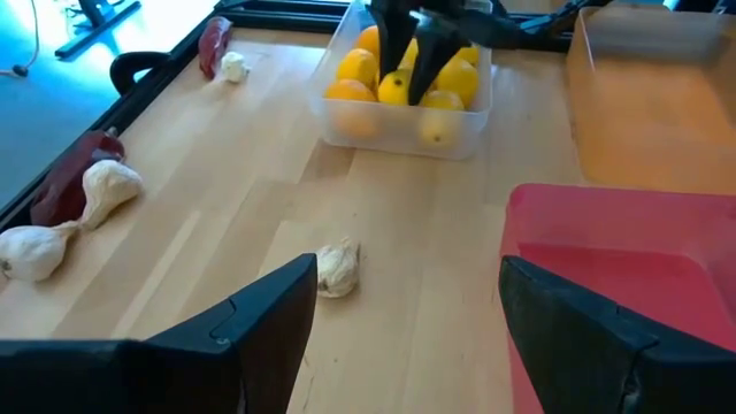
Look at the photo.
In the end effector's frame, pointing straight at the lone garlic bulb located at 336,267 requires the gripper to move down.
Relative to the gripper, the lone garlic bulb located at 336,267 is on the left.
